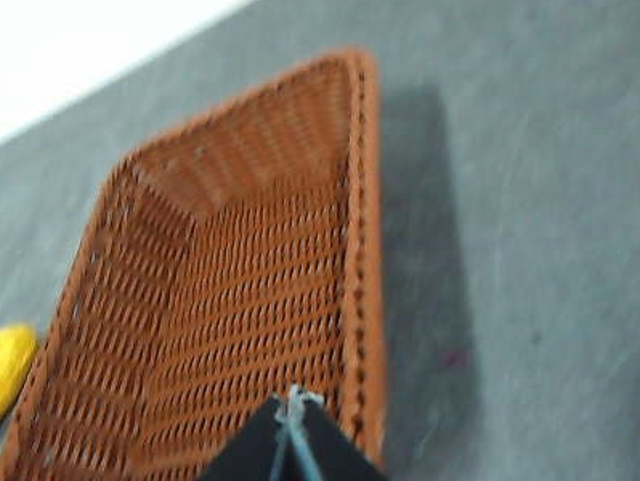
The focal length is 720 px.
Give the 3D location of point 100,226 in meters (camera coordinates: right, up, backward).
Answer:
(-0.130, 0.008, -0.426)

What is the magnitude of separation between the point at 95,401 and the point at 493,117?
0.268 m

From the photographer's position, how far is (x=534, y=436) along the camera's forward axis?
0.278 meters

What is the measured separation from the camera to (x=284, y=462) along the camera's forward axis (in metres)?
0.103

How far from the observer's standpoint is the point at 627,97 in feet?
1.246

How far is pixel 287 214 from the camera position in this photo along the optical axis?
0.440 meters

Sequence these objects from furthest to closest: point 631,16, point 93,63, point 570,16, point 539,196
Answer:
point 93,63, point 570,16, point 631,16, point 539,196

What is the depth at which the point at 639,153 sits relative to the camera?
350mm

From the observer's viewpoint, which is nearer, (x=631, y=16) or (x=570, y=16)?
(x=631, y=16)

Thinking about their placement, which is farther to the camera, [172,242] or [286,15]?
[286,15]

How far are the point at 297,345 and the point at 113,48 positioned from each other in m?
0.536

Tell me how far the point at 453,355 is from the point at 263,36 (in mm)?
430

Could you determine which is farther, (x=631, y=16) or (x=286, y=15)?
(x=286, y=15)

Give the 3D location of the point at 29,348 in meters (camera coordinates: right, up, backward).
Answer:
(-0.195, -0.073, -0.479)

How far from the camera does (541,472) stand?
0.267m

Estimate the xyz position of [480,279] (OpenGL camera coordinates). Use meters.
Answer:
(0.076, -0.019, -0.344)

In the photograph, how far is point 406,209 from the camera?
403mm

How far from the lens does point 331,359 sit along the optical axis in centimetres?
34.4

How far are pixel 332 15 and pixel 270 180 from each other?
0.213 metres

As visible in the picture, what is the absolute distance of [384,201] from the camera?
415 millimetres

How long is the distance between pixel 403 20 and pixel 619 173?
257mm

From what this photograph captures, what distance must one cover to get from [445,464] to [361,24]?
1.282 ft

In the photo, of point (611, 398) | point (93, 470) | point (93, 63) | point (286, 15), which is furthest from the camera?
point (93, 63)
